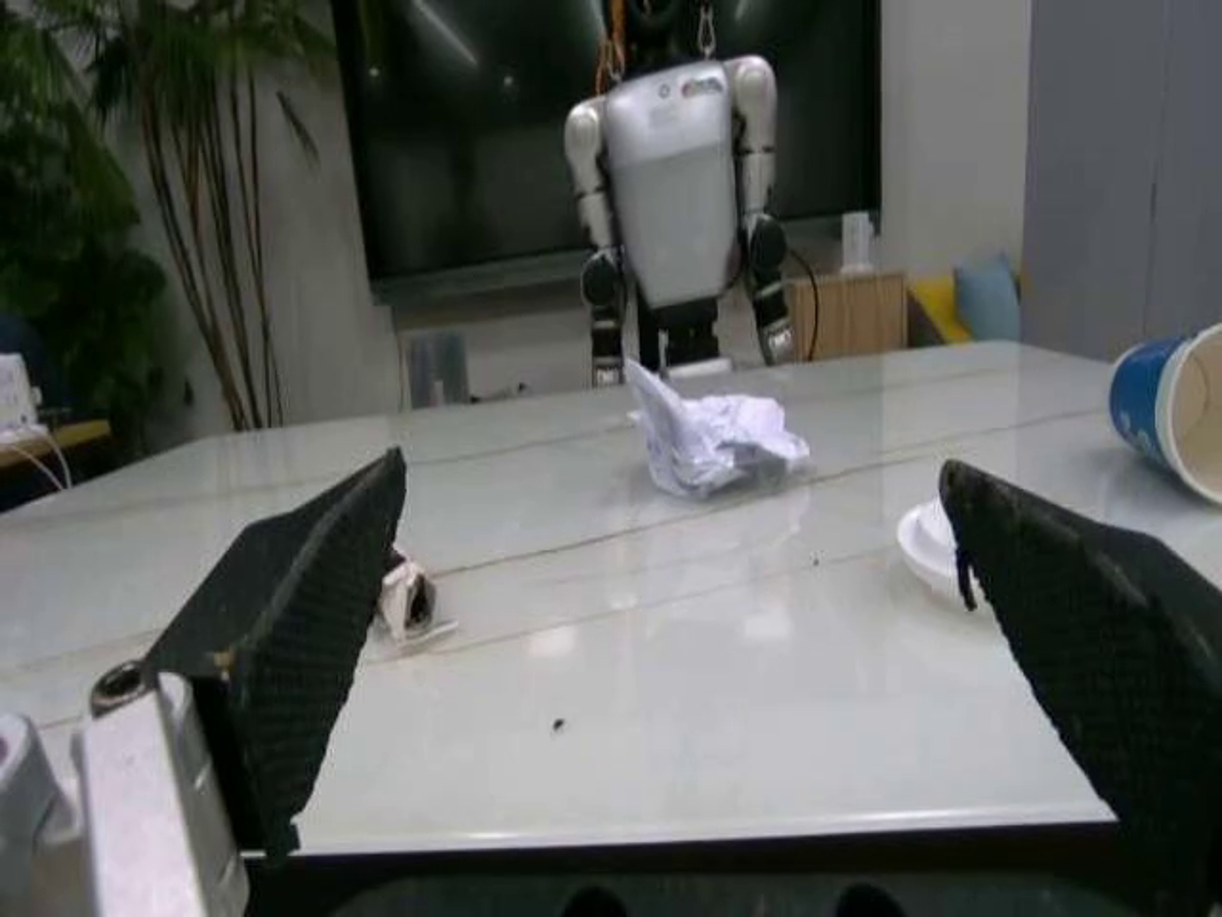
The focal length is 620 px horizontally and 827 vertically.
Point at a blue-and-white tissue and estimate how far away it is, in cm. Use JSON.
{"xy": [711, 444], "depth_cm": 46.6}
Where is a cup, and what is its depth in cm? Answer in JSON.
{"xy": [1165, 402], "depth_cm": 36.2}
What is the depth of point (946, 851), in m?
0.190
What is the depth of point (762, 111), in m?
1.001
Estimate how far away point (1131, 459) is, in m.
0.432
